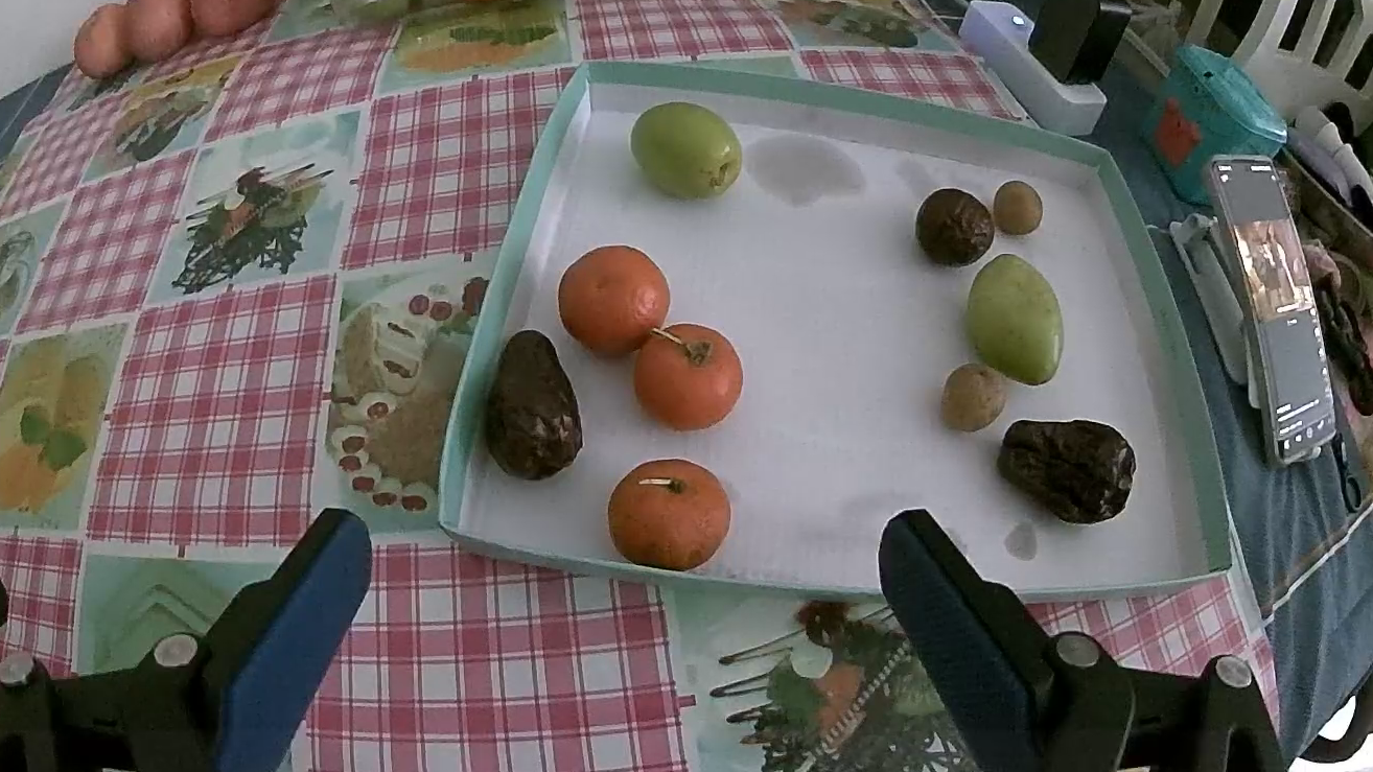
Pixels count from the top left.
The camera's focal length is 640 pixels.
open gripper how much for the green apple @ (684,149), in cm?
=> Roughly 4.7 centimetres.
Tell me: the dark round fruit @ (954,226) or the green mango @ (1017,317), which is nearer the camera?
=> That's the green mango.
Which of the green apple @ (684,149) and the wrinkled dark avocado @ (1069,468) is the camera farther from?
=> The green apple is further.
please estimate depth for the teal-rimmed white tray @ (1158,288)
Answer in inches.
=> Close to 8.8 inches.
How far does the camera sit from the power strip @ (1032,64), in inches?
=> The power strip @ (1032,64) sits about 12.4 inches away.
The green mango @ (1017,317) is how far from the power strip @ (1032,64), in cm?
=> Straight line: 22.6 centimetres.
